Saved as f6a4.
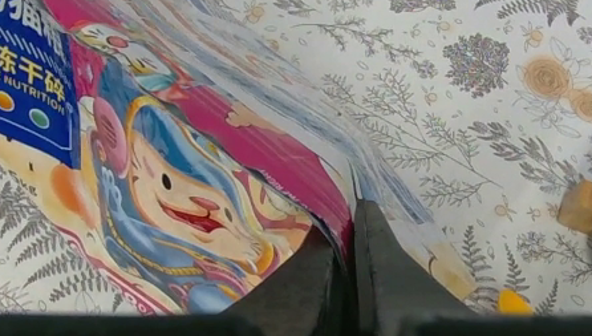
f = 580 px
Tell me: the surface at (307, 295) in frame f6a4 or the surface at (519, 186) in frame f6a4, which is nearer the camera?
surface at (307, 295) in frame f6a4
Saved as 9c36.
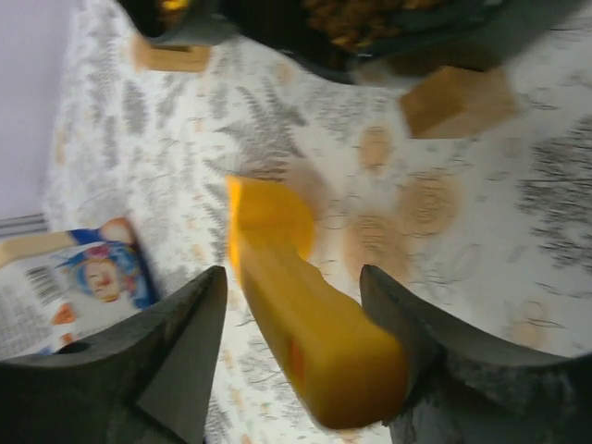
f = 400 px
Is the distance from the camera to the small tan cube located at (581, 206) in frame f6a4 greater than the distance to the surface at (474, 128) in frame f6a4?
No.
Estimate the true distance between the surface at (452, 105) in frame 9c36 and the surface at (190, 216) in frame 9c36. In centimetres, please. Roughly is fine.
27
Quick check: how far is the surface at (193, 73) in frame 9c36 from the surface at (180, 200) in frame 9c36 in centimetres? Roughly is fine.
12
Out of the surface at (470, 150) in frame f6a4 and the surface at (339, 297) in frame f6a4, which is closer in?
surface at (339, 297) in frame f6a4
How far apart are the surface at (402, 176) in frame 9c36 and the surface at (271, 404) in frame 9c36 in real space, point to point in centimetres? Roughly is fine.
21
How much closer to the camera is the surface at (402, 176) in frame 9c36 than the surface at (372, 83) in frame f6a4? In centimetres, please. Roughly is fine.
28
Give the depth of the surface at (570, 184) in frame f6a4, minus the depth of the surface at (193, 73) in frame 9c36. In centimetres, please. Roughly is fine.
13
